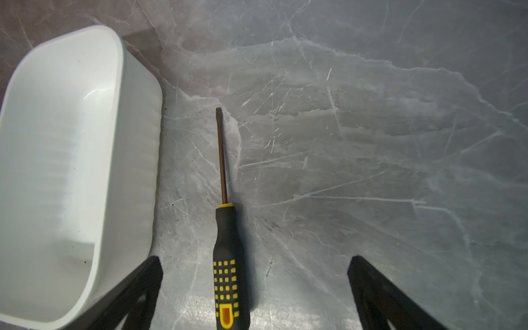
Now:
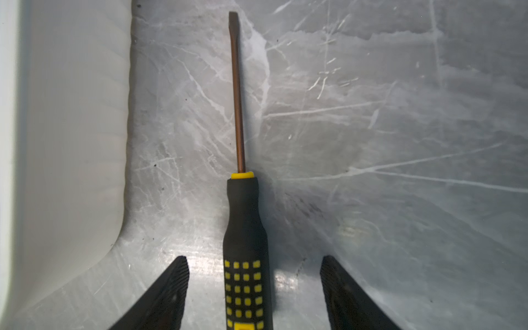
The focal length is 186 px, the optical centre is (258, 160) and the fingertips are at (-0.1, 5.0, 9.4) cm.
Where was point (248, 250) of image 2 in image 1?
[226, 252]
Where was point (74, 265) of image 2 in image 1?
[123, 270]
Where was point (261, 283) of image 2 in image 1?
[236, 275]
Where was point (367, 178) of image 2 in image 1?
[306, 201]
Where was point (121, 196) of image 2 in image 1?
[151, 227]
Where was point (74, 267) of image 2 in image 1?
[123, 269]
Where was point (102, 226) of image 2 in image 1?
[139, 246]
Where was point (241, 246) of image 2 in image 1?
[222, 250]
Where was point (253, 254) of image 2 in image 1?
[230, 255]
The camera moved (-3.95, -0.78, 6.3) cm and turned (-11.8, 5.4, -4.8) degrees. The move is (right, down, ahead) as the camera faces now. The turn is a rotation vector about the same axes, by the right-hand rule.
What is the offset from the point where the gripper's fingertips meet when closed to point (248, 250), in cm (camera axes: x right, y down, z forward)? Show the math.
Match in image 1: (226, 252)
Lens distortion: small
With the camera's turn undone = (226, 252) rotated by (11.8, -5.4, 4.8) degrees = (205, 206)
Parallax in y = 206 - 250 = -44 px
Pixels from centre = 206 - 160 = 46 px
Depth = (focal length * move down - pixels from centre * move ahead) / parallax = (186 * (-0.78) - 46 * 6.3) / (-44) = (-145.08 - 289.8) / (-44) = -434.88 / (-44) = 9.9 cm
Right of the camera ~ -0.5 cm
Down from the camera ~ 4.5 cm
Offset = (right, down, depth) - fingertips = (-0.5, 4.5, 9.9) - (-0.1, 5.0, 9.4) = (-0.4, -0.5, 0.5) cm
Between the fingers? maybe
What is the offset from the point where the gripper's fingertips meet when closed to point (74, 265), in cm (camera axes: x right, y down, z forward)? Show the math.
Match in image 1: (123, 270)
Lens distortion: small, but non-square pixels can throw off triangulation
Depth ~ 9.9 cm
Right of the camera ~ -9.8 cm
Down from the camera ~ 5.3 cm
Offset = (right, down, depth) - fingertips = (-9.8, 5.3, 9.9) - (-0.1, 5.0, 9.4) = (-9.7, 0.3, 0.5) cm
Between the fingers? no
